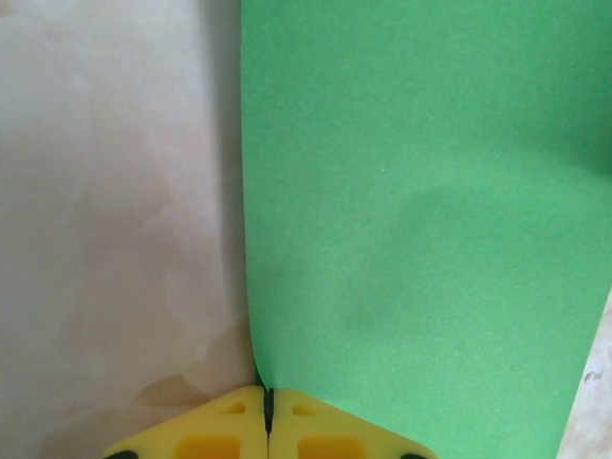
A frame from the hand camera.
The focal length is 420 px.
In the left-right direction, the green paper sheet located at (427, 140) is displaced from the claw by 3.2 cm to the right.
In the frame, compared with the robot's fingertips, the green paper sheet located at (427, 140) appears higher.
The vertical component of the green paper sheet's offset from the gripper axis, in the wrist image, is 5.6 cm up.
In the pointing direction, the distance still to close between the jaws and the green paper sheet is 1.8 cm.
